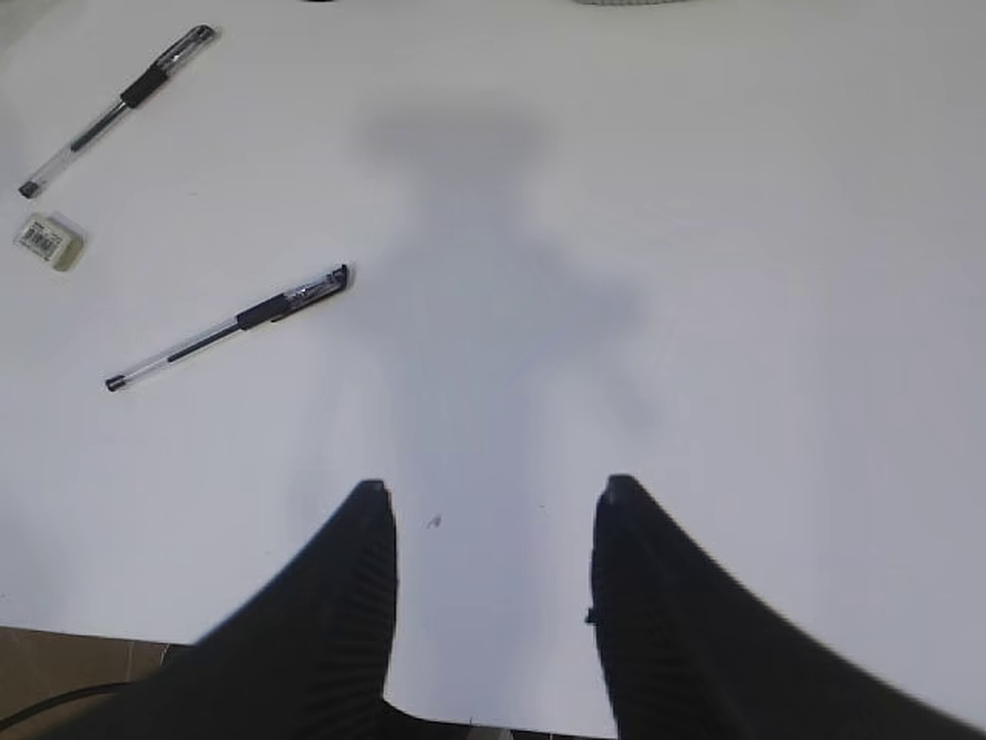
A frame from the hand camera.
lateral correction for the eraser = Left.
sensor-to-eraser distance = 18 in.
